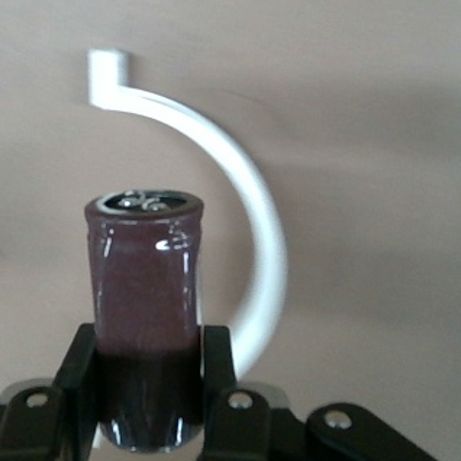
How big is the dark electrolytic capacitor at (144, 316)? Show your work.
Actual size ≈ 6.6 cm
Endpoints: (144, 190), (144, 451)
Size in pixels = 451 − 190 = 261 px
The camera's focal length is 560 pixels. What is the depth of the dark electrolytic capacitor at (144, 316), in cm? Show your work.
Depth = focal length × actual size / size in pixels = 560 × 6.6 / 261 = 14.2 cm
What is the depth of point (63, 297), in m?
0.30
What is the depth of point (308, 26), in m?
0.26
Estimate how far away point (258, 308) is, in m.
0.27
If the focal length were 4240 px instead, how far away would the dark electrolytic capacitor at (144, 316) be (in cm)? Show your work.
Depth = focal length × actual size / size in pixels = 4240 × 6.6 / 261 = 107.2 cm
